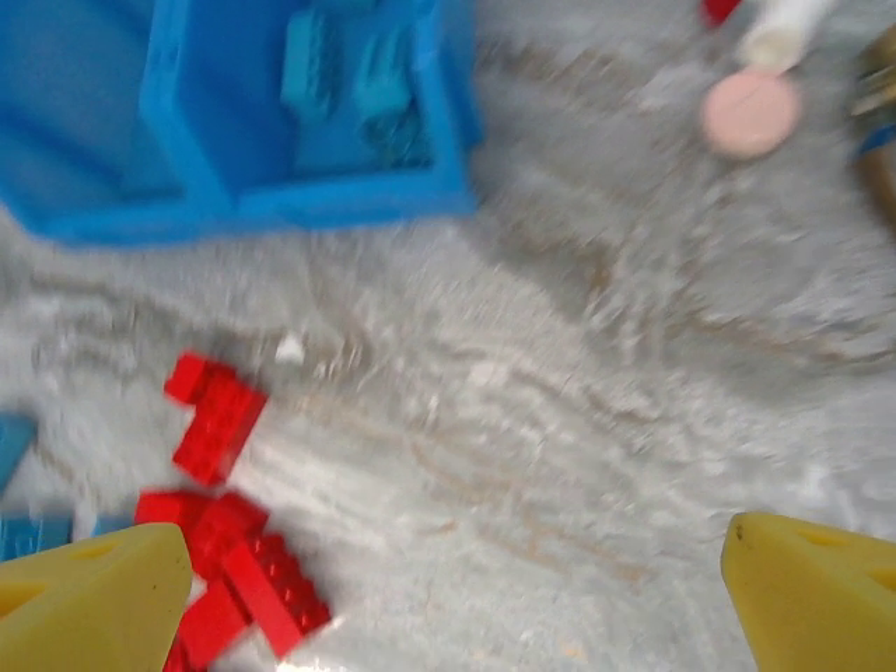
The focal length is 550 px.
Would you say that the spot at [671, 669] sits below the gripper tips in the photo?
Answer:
Yes.
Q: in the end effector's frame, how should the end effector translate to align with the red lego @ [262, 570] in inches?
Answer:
Move 4.0in to the left and 6.7in down.
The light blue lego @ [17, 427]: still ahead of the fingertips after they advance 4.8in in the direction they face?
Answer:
yes
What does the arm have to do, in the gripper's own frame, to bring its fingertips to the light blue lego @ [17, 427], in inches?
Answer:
Go 12.2in to the left, 6.0in down and 10.0in forward.
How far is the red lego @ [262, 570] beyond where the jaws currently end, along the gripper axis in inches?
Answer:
Around 5.7in to go.
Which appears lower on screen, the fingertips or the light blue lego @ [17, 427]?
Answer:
The fingertips are lower in the shot.
